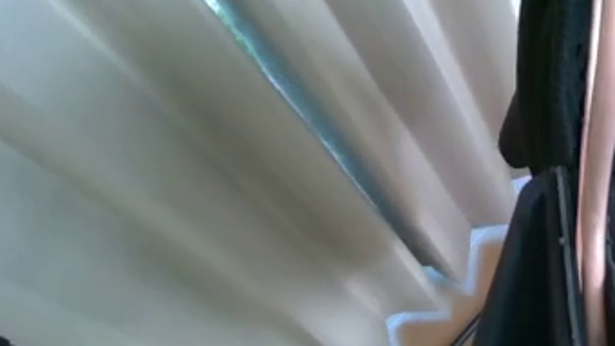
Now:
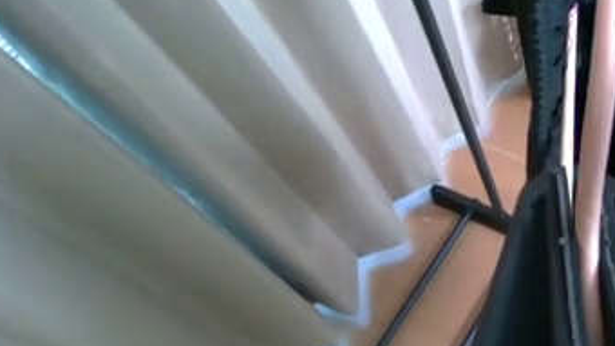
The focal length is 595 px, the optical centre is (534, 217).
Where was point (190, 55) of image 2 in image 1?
[354, 16]
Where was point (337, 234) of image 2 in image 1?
[454, 200]
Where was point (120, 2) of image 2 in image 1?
out of view
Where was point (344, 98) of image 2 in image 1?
[484, 73]
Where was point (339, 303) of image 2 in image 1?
[448, 269]
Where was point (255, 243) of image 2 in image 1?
[383, 200]
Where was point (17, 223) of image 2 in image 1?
[191, 153]
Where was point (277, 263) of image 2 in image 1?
[399, 222]
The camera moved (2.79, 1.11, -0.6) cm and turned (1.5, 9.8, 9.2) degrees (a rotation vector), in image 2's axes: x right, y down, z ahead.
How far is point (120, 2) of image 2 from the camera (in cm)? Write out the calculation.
In image 1: out of view, so can't triangulate
Estimated depth ≈ 72.4 cm
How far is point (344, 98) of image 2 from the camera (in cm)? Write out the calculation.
In image 1: (484, 73)
Lens distortion: small
With the camera's turn undone = (484, 73) rotated by (-1.5, -9.8, -9.2) degrees = (358, 103)
Disparity in x = 358 − 344 = 14 px
Pixels from centre = 358 − 534 = -176 px
Depth = (focal length × move right − pixels from centre × move ahead) / disparity = (595 × 2.79 − (-176) × (-0.6)) / 14 = (1660.05 − 105.6) / 14 = 1554.45 / 14 = 111.0 cm
